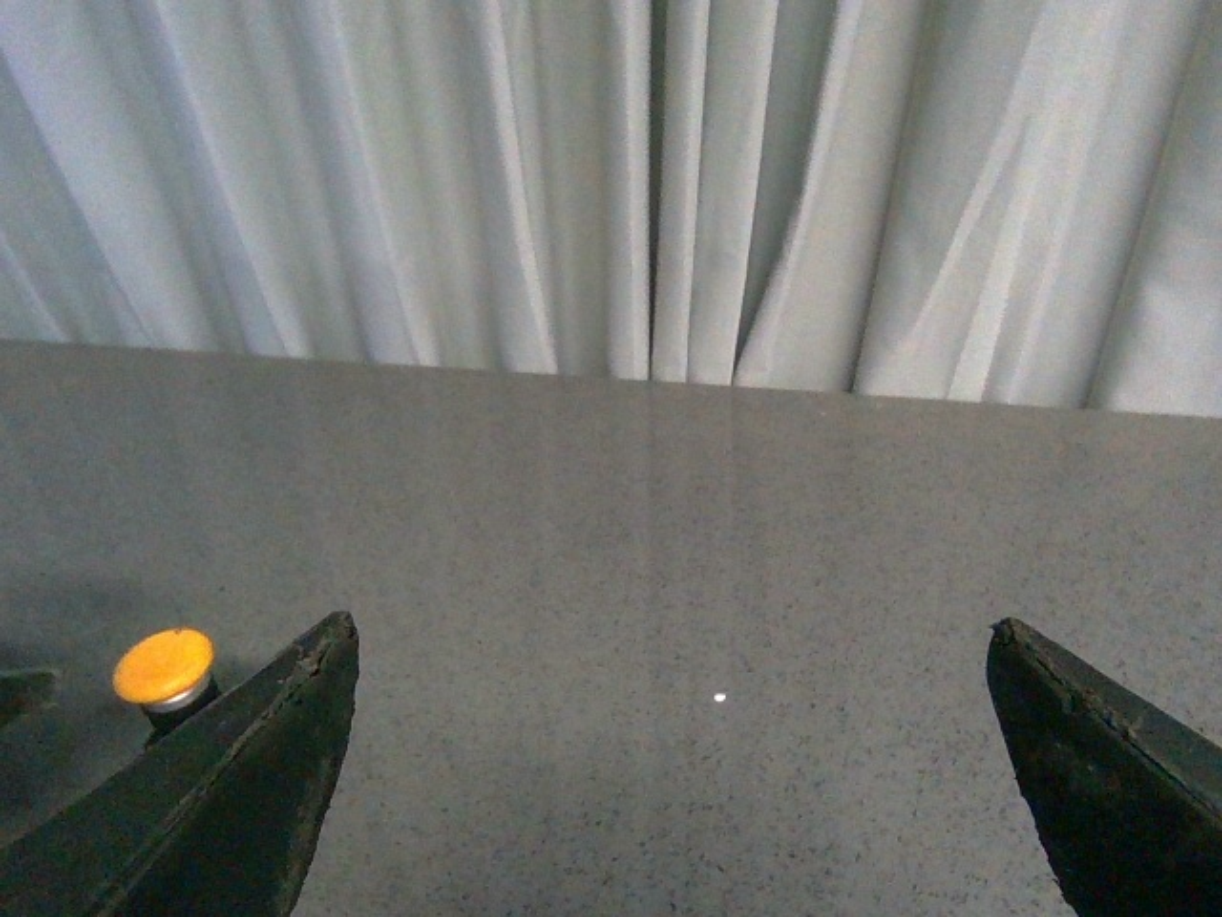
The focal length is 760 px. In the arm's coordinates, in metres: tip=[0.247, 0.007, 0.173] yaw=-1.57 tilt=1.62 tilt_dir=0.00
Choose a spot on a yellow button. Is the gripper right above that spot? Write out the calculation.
Yellow button: pixel (167, 663)
Spot straight below the gripper: below the picture
Gap right in the picture ≈ -0.200 m
Gap up in the picture ≈ 0.166 m
Picture right, in the arm's axes = (cos(yaw), sin(yaw)) = (cos(-1.57), sin(-1.57)) = (0.001, -1.000)
Picture up, in the arm's axes = (-sin(yaw), cos(yaw)) = (1.000, 0.001)
Move = gap right × picture right + gap up × picture up = -0.200 × (0.001, -1.000) + 0.166 × (1.000, 0.001) = (0.166, 0.200) m
New position = tip + move = (0.247, 0.007) + (0.166, 0.200) = (0.413, 0.207) m
Length of the move = √(0.166² + 0.200²) = 0.260 m
Lined up (within 0.02 m)? 0.260 ≥ 0.02, so no
